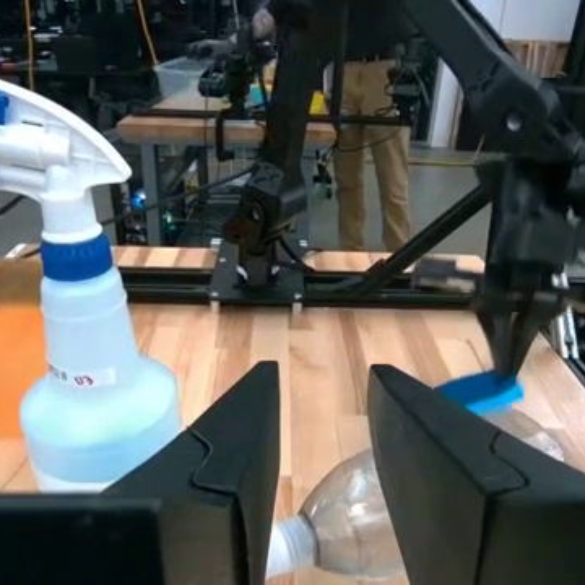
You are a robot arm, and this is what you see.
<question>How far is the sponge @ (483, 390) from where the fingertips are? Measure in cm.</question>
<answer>37 centimeters.</answer>
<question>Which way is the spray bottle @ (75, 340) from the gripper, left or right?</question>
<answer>Left.</answer>
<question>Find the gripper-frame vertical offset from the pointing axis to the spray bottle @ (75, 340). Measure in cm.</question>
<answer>5 centimeters down.</answer>
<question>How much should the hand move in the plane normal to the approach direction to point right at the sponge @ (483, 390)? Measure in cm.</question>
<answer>16 centimeters right, then 17 centimeters down.</answer>
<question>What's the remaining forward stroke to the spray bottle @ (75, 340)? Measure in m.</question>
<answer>0.14 meters.</answer>
